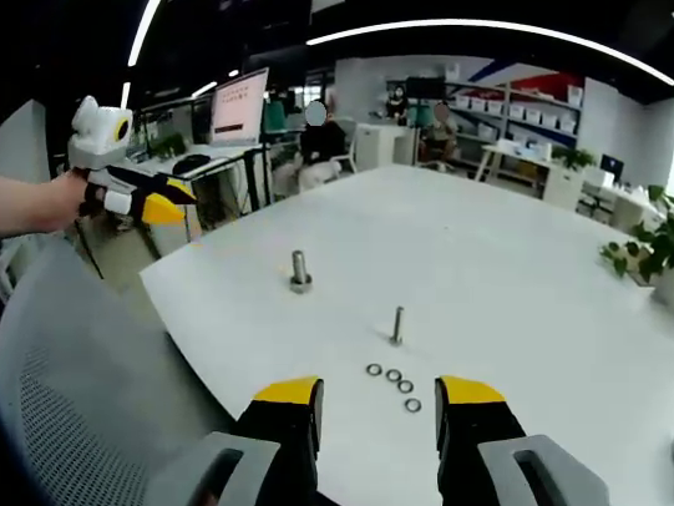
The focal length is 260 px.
What's the depth to the white table at 512,278 (inches)? A rough figure will do. Don't use digits.
seventeen inches
quick q: point 248,399 farther from cam than the thin threaded stud at 398,325?
nope
From the camera's point of view, is point 368,178 more than 70 inches away?
nope
From the thin threaded stud at 398,325, how far is the white table at 512,278 (inches)? A rough figure will do. Don't use digits.
eleven inches
Okay, point 356,423 versus point 337,185: which one's closer to the camera?
point 356,423
Give me the depth of point 400,59. Give it in inches. A rough figure will do. Don't use digits.
one hundred eighty-six inches
